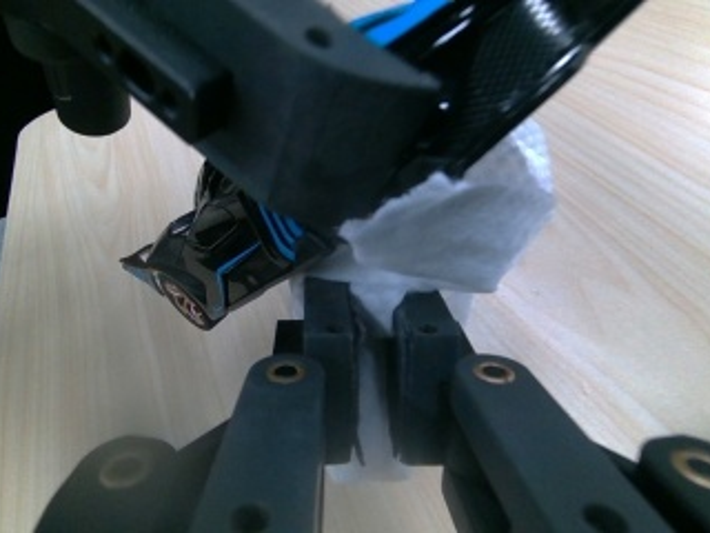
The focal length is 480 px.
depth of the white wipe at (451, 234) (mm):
93
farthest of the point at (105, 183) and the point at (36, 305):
point at (105, 183)
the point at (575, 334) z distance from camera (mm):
174
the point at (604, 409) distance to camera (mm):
155
